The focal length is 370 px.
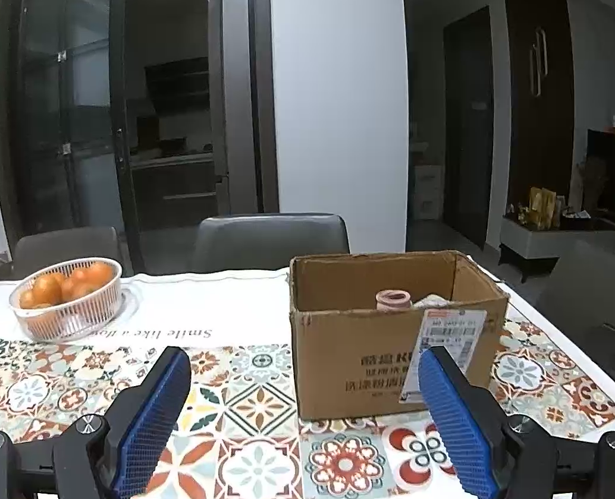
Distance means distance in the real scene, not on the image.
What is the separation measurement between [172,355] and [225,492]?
0.920 ft

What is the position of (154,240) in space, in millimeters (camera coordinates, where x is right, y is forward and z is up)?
(-1493, 3369, 94)

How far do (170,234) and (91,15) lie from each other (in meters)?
2.425

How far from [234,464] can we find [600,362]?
0.583 metres

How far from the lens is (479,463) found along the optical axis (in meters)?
0.073

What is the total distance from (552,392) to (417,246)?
272.5 cm

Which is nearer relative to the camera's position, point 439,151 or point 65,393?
point 65,393

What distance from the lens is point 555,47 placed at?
2.034 meters

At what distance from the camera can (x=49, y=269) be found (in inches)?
26.88

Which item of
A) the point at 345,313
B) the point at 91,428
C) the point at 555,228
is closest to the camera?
the point at 91,428

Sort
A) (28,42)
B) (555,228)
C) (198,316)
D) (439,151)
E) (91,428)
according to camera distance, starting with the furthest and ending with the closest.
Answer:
(439,151), (555,228), (28,42), (198,316), (91,428)

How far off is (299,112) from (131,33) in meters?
2.853

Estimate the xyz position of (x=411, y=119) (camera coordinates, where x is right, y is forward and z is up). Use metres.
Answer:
(1.141, 3.715, 1.422)

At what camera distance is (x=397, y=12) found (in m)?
1.343

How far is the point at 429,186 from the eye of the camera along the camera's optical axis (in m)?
3.608

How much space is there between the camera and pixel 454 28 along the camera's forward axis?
285.1 cm

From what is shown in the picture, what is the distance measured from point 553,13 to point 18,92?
3.696 metres

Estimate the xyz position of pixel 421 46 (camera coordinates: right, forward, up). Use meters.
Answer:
(1.210, 3.301, 2.152)

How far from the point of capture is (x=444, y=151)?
3.584 m

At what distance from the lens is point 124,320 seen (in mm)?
617

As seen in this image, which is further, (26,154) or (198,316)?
(26,154)

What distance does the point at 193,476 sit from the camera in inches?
12.32

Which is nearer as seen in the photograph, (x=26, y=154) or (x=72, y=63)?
(x=72, y=63)
